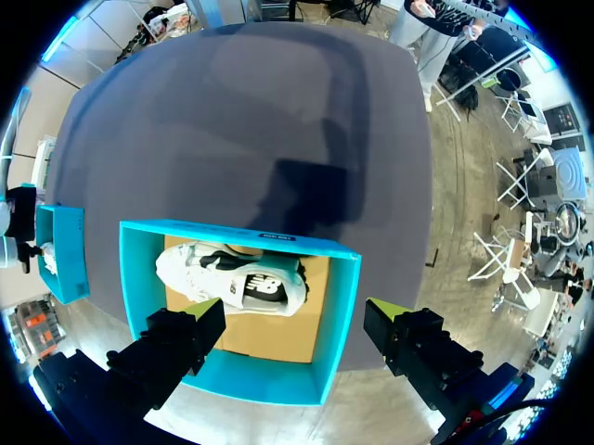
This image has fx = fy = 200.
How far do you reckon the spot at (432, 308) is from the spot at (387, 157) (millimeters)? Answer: 1516
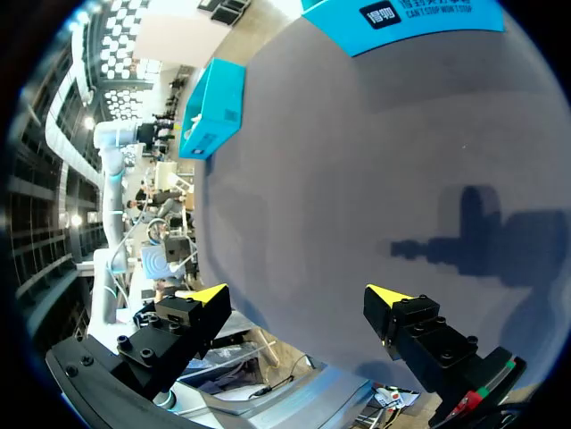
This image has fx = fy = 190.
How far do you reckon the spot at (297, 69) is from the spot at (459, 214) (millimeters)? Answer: 453
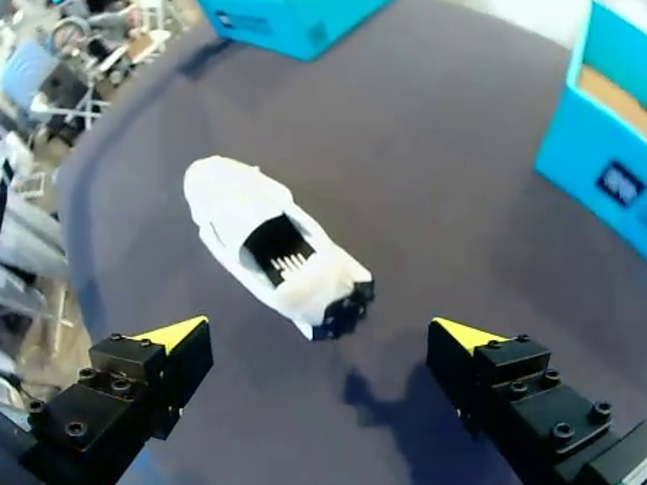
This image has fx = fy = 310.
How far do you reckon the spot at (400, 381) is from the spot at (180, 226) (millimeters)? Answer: 370
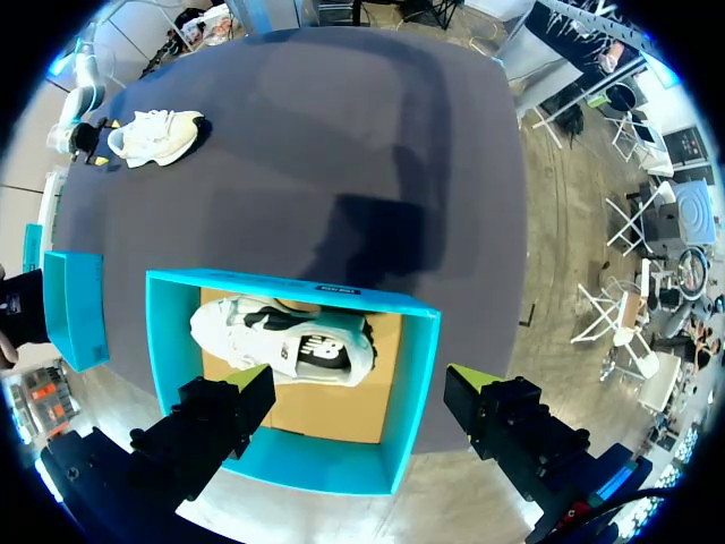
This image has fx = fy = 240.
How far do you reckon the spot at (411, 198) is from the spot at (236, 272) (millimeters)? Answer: 317
